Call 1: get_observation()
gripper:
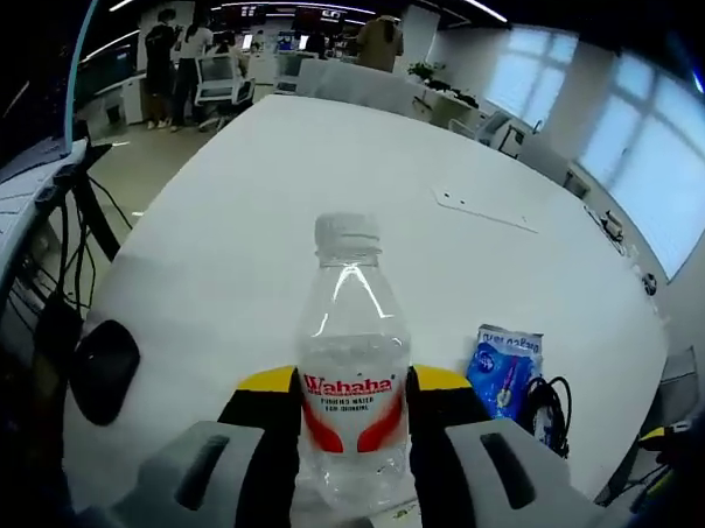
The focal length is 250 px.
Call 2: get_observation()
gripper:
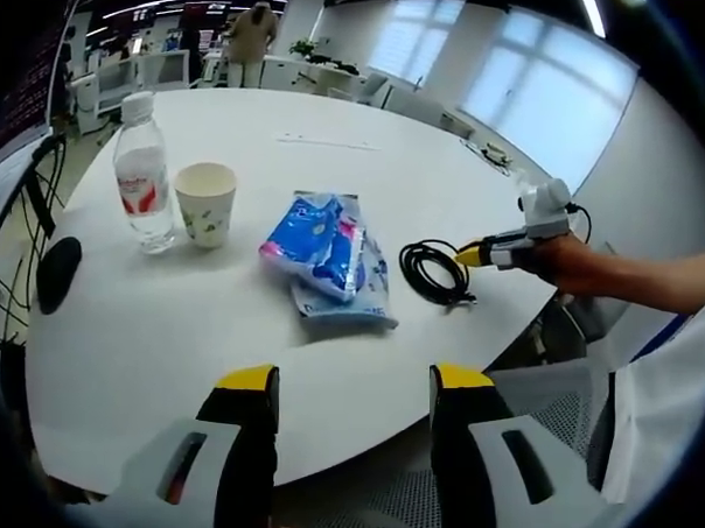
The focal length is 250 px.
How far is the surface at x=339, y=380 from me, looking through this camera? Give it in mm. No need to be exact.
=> 208 mm.
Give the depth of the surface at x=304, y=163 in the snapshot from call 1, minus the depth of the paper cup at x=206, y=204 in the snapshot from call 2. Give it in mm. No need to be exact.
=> 187 mm.
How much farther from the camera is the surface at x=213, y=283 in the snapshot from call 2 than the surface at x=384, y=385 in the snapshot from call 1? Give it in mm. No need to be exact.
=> 137 mm.
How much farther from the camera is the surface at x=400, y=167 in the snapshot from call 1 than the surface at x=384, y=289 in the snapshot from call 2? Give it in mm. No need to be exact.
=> 169 mm.
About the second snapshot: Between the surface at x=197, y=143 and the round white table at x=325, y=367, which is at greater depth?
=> The surface at x=197, y=143.
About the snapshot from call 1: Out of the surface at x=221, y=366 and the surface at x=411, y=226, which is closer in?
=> The surface at x=221, y=366.
